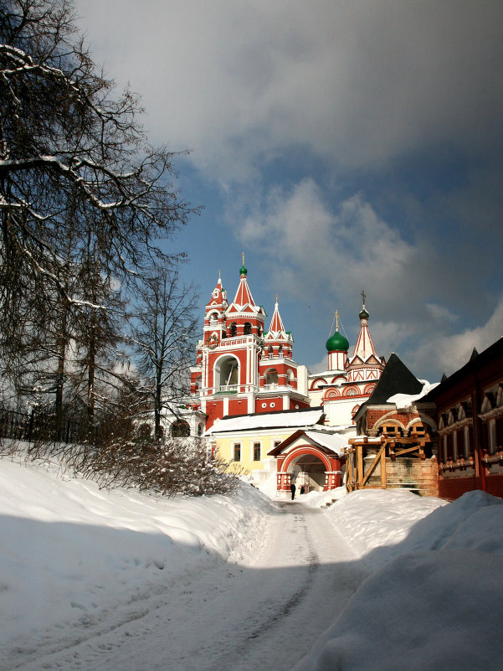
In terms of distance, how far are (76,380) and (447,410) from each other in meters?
12.3

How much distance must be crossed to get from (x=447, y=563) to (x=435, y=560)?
10 centimetres

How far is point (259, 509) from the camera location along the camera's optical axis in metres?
19.8

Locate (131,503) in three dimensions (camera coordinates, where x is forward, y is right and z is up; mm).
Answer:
(10023, -2160, -3037)

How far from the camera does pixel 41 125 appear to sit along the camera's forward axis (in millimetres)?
7090

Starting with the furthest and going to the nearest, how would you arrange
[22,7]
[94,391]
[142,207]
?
[94,391] → [142,207] → [22,7]

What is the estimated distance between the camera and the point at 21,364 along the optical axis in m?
8.91

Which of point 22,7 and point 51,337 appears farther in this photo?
point 51,337

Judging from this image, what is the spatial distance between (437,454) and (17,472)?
16.6 metres

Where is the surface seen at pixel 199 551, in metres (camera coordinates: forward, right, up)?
(8.73, -0.82, -3.40)

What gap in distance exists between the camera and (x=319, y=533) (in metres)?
14.7

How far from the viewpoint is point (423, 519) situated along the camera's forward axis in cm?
1030

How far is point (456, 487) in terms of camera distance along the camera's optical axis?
17922 mm

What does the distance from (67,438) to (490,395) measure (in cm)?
1052

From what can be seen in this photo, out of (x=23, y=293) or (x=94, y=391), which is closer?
(x=23, y=293)

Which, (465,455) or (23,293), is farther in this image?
(465,455)

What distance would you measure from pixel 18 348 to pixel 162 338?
13345mm

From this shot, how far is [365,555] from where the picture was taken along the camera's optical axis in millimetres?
9992

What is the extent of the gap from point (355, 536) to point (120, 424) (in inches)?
240

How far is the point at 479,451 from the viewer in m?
15.0

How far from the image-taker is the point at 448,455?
19312mm

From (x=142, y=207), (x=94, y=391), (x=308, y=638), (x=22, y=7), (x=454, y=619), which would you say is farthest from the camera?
(x=94, y=391)

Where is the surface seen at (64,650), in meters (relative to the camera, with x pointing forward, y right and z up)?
(4.55, -1.53, -2.58)
